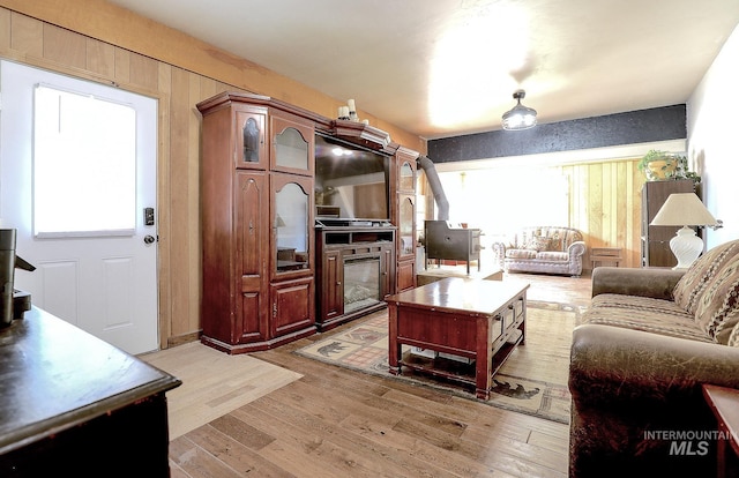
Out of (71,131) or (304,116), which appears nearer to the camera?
(71,131)

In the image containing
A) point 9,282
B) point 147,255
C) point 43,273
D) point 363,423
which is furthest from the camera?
point 147,255

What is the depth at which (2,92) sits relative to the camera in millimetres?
2143

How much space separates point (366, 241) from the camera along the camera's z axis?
3.93 metres

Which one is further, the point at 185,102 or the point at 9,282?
the point at 185,102

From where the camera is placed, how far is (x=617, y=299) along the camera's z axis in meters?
2.28

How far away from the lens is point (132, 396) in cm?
56

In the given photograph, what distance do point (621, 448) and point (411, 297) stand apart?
1377 millimetres

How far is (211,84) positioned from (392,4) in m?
1.65

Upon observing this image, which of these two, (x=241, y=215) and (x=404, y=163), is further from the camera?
(x=404, y=163)

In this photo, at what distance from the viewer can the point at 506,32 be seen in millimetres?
3012

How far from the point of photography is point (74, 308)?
2.43 metres

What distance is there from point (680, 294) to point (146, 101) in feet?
12.4

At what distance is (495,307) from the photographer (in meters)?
2.12

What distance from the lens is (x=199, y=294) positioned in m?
3.09

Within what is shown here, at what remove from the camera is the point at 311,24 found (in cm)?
290

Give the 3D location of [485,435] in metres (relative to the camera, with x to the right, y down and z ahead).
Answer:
(0.52, 0.88, 1.67)

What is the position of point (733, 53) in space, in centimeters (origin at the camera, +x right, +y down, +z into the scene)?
(296, -151, 301)

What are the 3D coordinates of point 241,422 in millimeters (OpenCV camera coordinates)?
(-617, 886, 1796)

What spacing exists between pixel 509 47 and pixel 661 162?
2488 millimetres

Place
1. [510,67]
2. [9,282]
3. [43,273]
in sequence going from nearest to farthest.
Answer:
[9,282] < [43,273] < [510,67]

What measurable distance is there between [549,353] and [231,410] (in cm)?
217

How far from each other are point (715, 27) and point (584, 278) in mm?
4257
